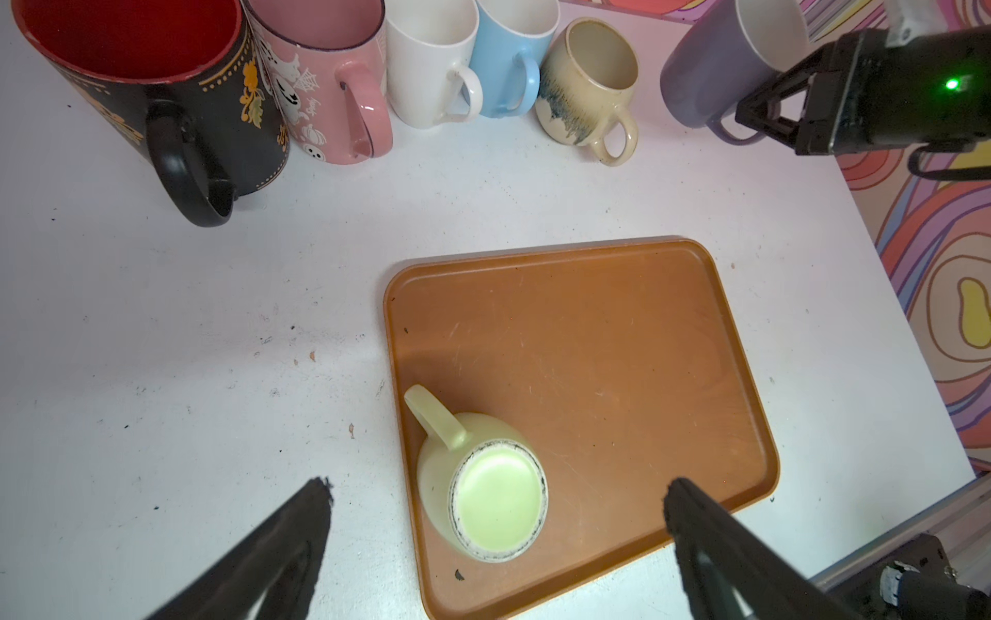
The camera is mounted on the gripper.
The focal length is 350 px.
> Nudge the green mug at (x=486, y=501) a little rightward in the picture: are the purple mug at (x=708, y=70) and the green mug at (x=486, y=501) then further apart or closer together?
closer together
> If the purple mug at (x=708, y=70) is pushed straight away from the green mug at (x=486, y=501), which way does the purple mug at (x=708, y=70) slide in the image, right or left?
right
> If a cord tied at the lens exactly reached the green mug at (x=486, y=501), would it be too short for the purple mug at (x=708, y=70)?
yes
